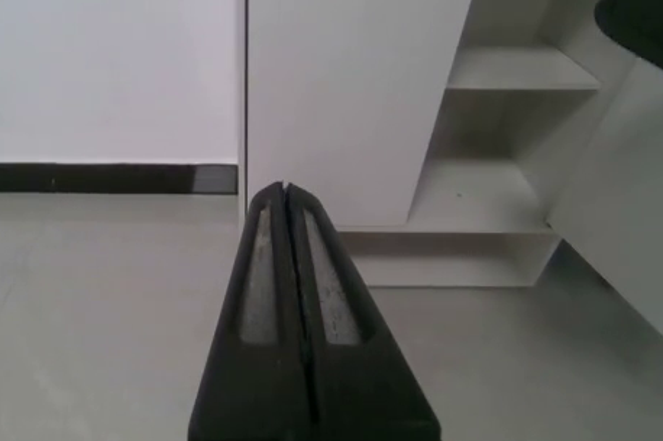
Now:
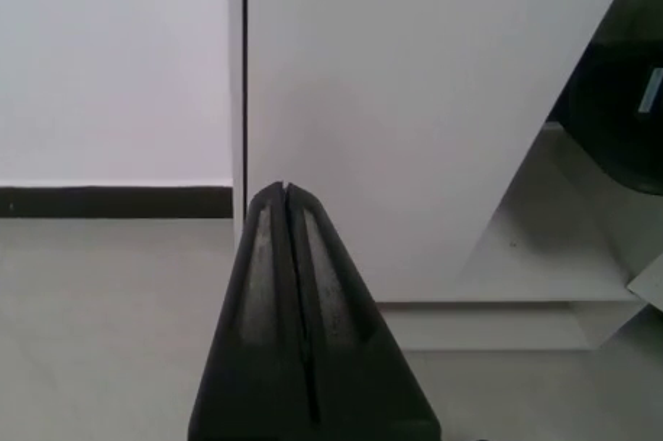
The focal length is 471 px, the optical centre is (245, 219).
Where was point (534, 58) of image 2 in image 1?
[433, 26]
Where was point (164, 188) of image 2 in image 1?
[180, 165]
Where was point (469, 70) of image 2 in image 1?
[393, 34]
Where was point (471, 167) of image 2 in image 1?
[404, 108]
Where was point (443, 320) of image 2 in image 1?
[405, 264]
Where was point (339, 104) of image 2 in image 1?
[310, 58]
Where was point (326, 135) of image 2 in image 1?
[302, 81]
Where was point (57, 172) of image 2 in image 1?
[94, 150]
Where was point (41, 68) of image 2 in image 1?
[91, 62]
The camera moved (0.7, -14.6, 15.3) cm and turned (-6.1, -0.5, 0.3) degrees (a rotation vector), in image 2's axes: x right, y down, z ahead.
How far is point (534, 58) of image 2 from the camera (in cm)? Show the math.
In image 1: (433, 26)
Lens distortion: small
Without the rotation = (433, 26) rotated by (6.1, 0.5, -0.3) degrees = (447, -37)
Shift in y = -37 - 58 = -95 px
Pixels from centre = -37 - 219 = -256 px
Depth = (focal length * move down - pixels from centre * move ahead) / shift = (471 * (-14.6) - (-256) * 15.3) / (-95) = (-6876.6 - (-3916.8)) / (-95) = -2959.8 / (-95) = 31.2 cm
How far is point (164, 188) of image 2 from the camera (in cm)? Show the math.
In image 1: (180, 165)
Lens distortion: small
Without the rotation = (180, 165) rotated by (6.1, 0.5, -0.3) degrees = (183, 114)
Shift in y = 114 - 188 = -74 px
Pixels from centre = 114 - 219 = -105 px
Depth = (focal length * move down - pixels from centre * move ahead) / shift = (471 * (-14.6) - (-105) * 15.3) / (-74) = (-6876.6 - (-1606.5)) / (-74) = -5270.1 / (-74) = 71.2 cm
